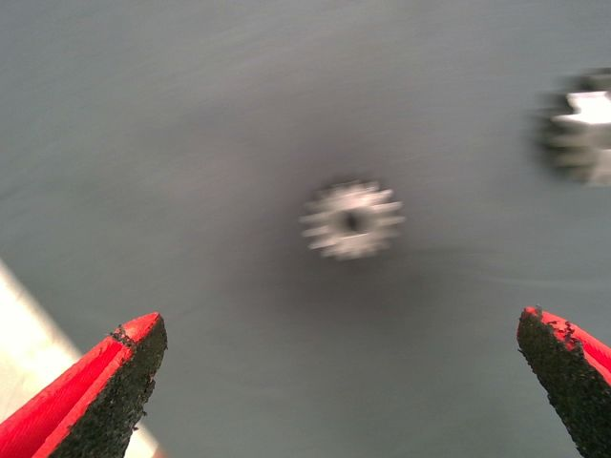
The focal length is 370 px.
the larger gear at [580, 134] distance to camera ... 0.167 m
3D dist the larger gear at [580, 134] to the smaller gear at [352, 219] ... 0.112 m
the smaller gear at [352, 219] depth ... 0.183 m
distance from the surface at [568, 399] to the surface at [537, 187] ... 0.144 m
the surface at [568, 399] depth value ... 0.079 m
